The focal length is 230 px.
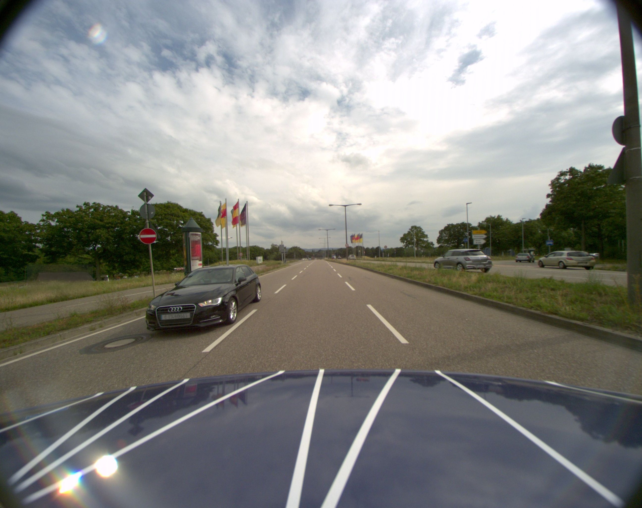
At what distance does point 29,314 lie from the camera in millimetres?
8666

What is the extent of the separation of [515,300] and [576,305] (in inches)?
48.8

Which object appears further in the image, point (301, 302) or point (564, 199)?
point (564, 199)

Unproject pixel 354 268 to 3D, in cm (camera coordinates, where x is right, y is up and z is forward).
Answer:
(371, -143, 2616)

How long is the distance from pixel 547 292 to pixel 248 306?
9251 millimetres

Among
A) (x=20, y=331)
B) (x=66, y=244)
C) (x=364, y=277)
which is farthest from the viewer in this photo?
(x=66, y=244)

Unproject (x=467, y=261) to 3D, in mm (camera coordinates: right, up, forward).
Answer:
(8362, -290, 12986)

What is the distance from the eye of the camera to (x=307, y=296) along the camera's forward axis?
949cm

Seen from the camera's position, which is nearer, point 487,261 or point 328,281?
point 487,261

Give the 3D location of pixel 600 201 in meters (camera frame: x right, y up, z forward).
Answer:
(30.42, 5.97, 24.65)

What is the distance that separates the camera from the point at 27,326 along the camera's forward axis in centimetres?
666

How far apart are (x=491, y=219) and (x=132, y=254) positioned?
276ft

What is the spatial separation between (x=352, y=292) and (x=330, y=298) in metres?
1.53

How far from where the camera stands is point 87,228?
33482 millimetres

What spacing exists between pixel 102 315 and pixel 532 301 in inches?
502

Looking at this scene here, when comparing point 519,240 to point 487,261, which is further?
point 519,240

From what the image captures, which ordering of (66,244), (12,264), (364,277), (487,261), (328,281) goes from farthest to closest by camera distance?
(12,264)
(66,244)
(364,277)
(328,281)
(487,261)

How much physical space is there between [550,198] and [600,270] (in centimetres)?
1981

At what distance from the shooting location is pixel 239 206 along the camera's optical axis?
68.0 metres

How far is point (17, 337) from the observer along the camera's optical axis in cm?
535

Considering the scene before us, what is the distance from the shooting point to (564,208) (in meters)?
26.8

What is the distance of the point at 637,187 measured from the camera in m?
4.28

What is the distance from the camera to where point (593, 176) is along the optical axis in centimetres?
2592
